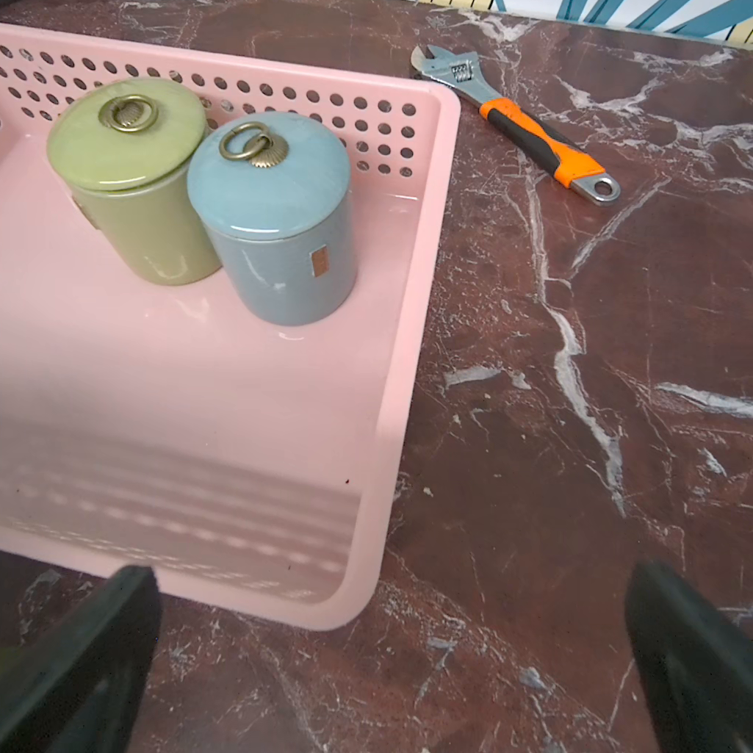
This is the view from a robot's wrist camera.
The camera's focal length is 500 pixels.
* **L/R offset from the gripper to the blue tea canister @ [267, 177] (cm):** left 5.9
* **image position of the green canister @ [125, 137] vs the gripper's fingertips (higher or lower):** higher
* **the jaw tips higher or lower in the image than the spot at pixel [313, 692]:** higher
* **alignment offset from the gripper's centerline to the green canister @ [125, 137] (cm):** left 13.2 / up 4.8
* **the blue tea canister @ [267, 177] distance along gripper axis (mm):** 171
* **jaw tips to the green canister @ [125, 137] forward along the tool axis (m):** 0.189
